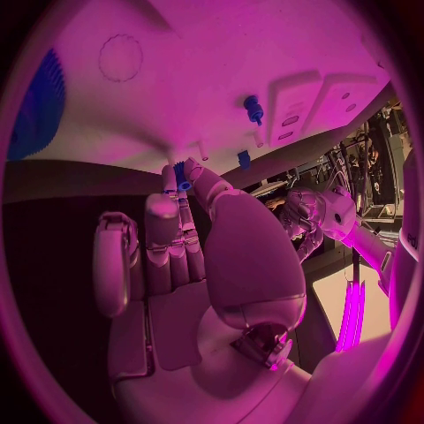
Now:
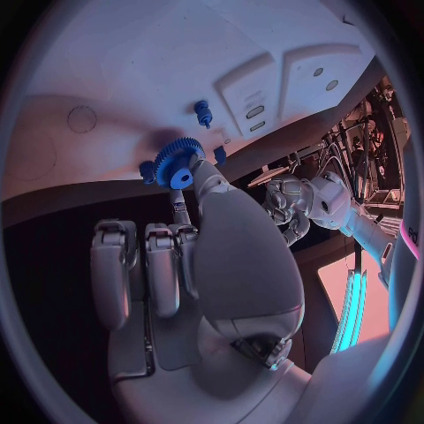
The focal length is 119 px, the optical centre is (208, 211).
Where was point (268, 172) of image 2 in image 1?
[267, 185]
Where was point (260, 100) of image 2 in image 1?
[299, 110]
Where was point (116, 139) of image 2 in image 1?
[153, 108]
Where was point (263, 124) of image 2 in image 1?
[290, 135]
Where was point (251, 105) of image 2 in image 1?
[291, 113]
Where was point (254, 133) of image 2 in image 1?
[280, 142]
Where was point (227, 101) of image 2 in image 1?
[276, 103]
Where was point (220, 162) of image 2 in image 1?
[244, 167]
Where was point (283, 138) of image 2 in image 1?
[295, 151]
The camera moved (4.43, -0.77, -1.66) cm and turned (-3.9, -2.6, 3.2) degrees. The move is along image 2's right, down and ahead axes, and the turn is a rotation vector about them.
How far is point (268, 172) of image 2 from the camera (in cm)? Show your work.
Same point in image 1: (267, 185)
Lens distortion: too large to triangulate
Depth by eye ≈ 130.9 cm
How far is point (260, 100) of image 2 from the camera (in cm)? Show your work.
Same point in image 1: (299, 110)
Lens distortion: too large to triangulate
Depth by eye ≈ 9.8 cm
